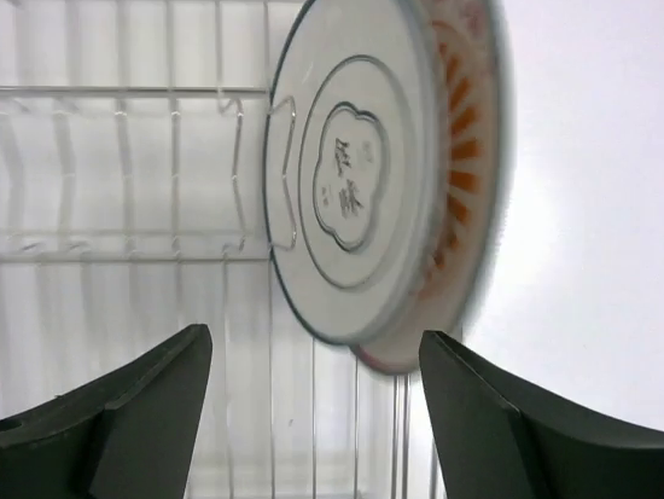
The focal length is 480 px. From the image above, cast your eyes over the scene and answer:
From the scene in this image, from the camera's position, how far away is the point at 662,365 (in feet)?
1.240

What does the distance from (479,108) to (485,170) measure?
2.2cm

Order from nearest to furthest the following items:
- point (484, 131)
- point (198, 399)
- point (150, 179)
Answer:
point (198, 399) → point (484, 131) → point (150, 179)

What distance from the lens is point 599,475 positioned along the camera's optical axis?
5.3cm

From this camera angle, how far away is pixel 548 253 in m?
0.366

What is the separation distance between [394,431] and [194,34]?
33.1 cm

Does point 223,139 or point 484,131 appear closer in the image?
point 484,131

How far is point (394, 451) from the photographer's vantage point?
1.210ft

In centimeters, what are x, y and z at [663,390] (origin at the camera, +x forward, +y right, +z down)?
(38.0, 26.6, 11.4)

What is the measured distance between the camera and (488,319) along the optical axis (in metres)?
0.366

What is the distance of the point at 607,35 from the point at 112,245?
0.396m

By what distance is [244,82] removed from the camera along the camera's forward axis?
342 millimetres

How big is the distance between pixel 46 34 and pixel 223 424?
31.1 centimetres

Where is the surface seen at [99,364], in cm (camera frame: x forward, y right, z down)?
(35.0, -17.6, 8.7)

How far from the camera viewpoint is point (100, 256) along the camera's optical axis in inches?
13.58

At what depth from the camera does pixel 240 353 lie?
1.170 ft

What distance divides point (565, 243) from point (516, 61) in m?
0.141

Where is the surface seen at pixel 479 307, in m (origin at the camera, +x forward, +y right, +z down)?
(0.366, 0.113, 0.045)

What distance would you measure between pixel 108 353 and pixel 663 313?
432 millimetres

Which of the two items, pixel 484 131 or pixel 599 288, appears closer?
pixel 484 131

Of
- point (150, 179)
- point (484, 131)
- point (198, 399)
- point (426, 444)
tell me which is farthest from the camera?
point (426, 444)

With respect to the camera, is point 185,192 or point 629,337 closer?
point 185,192

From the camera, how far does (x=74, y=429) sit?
6.9 cm
